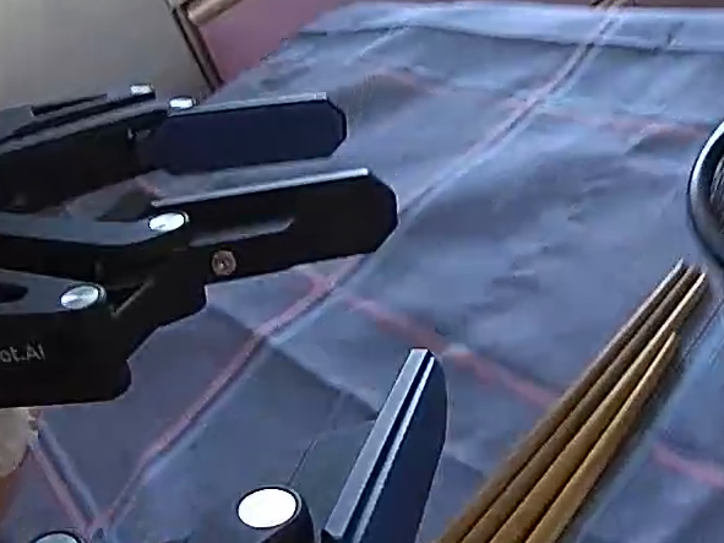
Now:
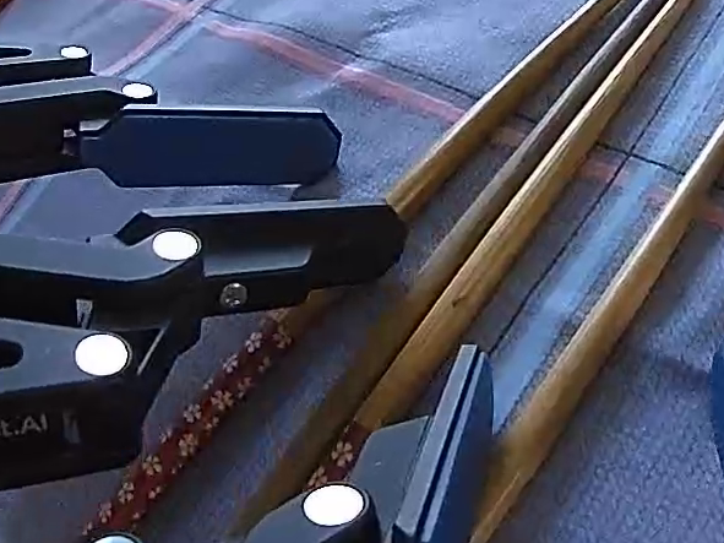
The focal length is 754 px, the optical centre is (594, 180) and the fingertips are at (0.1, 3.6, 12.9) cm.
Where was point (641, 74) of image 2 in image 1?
[658, 367]
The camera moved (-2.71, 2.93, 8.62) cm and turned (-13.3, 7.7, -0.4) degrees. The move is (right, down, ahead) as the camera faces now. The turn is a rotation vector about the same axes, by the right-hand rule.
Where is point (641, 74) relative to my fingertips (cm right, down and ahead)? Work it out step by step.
Same point in image 1: (658, 367)
Lens distortion: small
Without the rotation = (658, 367) rotated by (13.3, -7.7, 0.4) degrees = (555, 188)
Shift in y = 188 − 74 = 114 px
Pixels from centre = 188 − 180 = 8 px
Depth = (focal length × move down − pixels from centre × move ahead) ÷ shift = (754 × 2.93 − 8 × 8.62) ÷ 114 = (2209.22 − 68.96) ÷ 114 = 2140.26 ÷ 114 = 18.8 cm
Right of the camera = (x − centre x) × depth ÷ focal length = (641 − 594) × 18.8 ÷ 754 = 1.2 cm
Down from the camera = (y − centre y) × depth ÷ focal length = (74 − 180) × 18.8 ÷ 754 = -2.6 cm
From the fingertips = (right, down, depth) − fingertips = (1.2, -2.6, 18.8) − (0.1, 3.6, 12.9) = (1.1, -6.2, 5.9) cm
Would closing now pinch that exact spot? no
